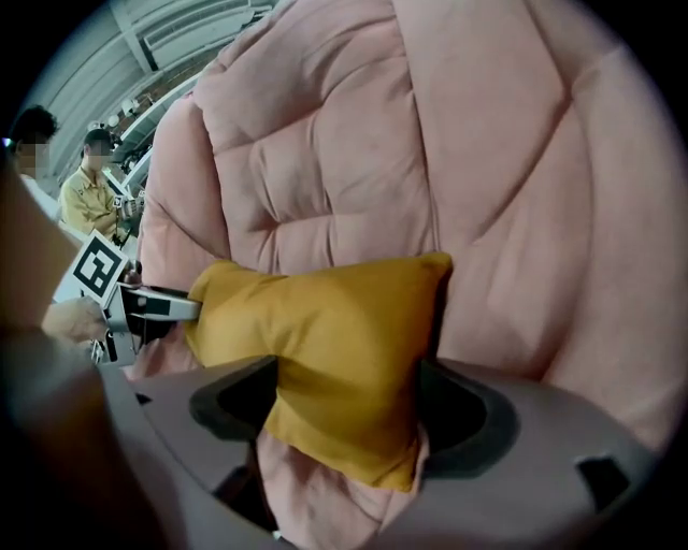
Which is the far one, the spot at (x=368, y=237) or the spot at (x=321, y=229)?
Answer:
The spot at (x=321, y=229), by depth.
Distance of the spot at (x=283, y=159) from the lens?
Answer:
The spot at (x=283, y=159) sits about 0.183 meters away.
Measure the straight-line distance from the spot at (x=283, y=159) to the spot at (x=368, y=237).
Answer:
0.159 meters or so.
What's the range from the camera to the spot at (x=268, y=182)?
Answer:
It's about 0.204 meters away.
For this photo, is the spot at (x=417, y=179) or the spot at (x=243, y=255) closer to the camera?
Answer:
Should be the spot at (x=417, y=179).
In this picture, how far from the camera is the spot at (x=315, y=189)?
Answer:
The depth is 0.186 meters.
